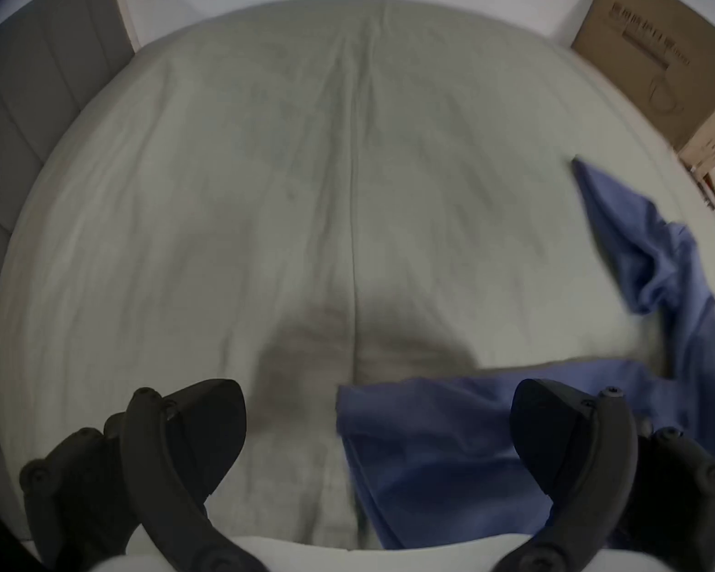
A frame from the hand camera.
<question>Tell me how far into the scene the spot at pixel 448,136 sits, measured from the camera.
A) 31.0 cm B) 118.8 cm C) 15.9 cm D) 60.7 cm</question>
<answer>C</answer>
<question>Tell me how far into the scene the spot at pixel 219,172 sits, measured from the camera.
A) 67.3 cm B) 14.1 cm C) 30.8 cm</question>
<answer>B</answer>
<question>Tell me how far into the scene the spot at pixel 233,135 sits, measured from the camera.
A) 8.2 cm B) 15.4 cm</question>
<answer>B</answer>
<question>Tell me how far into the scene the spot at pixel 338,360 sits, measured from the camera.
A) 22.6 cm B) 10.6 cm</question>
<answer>B</answer>
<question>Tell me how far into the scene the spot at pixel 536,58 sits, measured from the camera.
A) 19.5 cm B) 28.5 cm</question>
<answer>B</answer>
